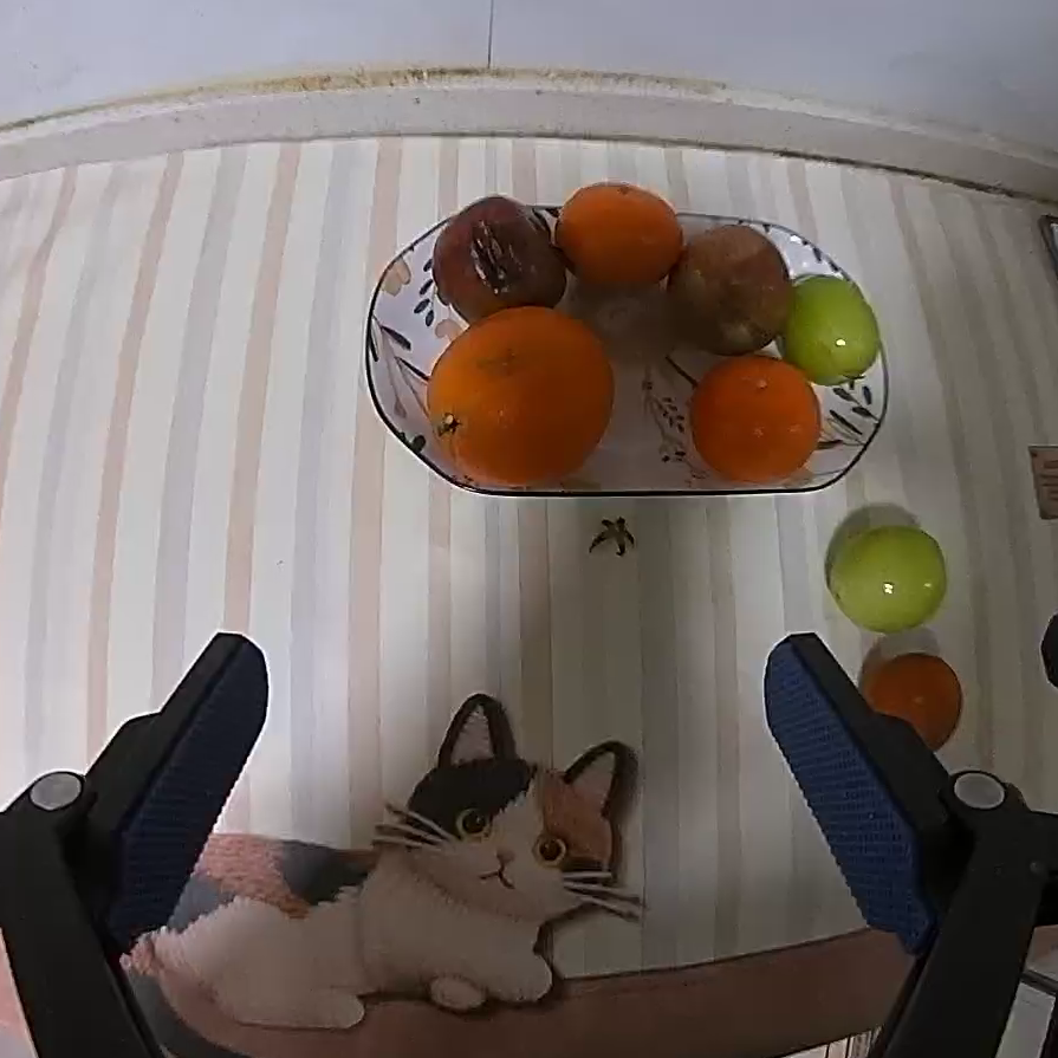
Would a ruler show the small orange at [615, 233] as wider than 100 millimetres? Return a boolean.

false

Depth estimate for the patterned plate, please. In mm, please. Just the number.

347

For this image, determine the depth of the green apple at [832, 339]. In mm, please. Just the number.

327

